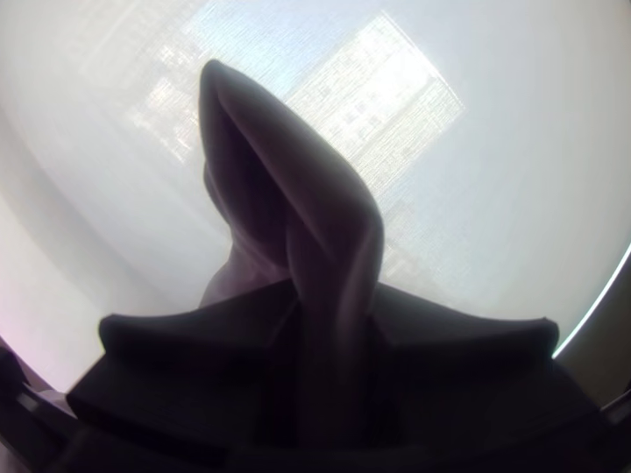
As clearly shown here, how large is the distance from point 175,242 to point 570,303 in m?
0.700

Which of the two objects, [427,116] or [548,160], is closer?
[427,116]

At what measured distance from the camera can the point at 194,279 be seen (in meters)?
0.309

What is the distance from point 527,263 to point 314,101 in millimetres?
386

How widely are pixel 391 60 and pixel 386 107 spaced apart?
0.050m

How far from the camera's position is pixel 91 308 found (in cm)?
29.7

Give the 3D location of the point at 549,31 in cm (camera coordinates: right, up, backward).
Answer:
(31.7, 26.8, -24.0)

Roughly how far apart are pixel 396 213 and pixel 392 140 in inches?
3.09

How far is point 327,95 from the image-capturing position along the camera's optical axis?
0.864 ft

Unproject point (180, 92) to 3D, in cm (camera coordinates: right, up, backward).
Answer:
(-13.2, 13.3, -24.3)

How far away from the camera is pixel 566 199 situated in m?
0.347

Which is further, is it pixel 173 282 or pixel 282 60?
pixel 173 282

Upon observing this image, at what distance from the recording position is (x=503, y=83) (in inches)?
10.73

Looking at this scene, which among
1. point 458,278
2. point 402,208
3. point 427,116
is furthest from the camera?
point 458,278

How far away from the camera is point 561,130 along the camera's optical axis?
0.302m

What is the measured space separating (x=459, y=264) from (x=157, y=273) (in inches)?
14.26

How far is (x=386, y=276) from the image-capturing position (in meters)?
0.344

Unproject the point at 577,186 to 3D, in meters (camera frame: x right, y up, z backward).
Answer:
(0.419, 0.066, -0.341)

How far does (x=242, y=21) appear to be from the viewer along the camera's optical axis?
0.226 meters

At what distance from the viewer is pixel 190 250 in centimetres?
29.8

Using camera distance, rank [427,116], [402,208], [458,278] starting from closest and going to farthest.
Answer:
[427,116] → [402,208] → [458,278]

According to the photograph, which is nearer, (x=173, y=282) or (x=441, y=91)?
(x=441, y=91)

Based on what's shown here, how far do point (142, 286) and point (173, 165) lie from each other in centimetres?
14.5
